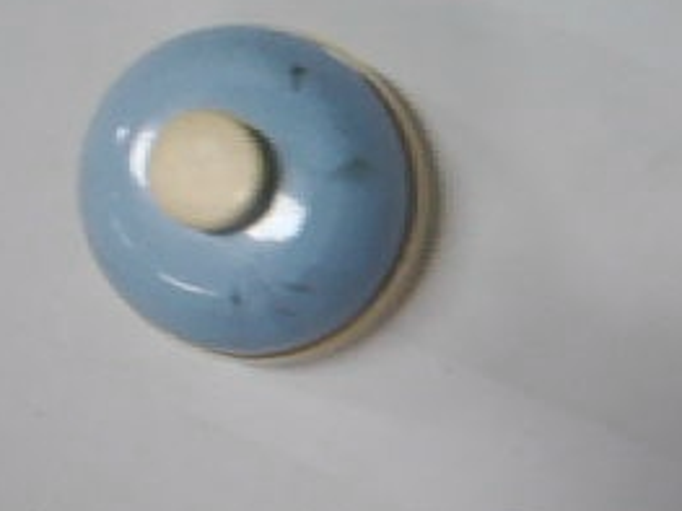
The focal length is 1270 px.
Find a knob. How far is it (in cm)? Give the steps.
Location: (203, 167)
Opposite edges: (146, 171), (270, 171)
Size in pixels = 270 − 146 = 124 px
Actual size ≈ 2.1 cm
Distance = focal length × actual size ÷ size in pixels = 1270 × 2.1 ÷ 124 = 21.5 cm
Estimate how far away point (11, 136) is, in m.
0.257
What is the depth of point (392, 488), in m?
0.246
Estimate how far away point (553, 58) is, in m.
0.249
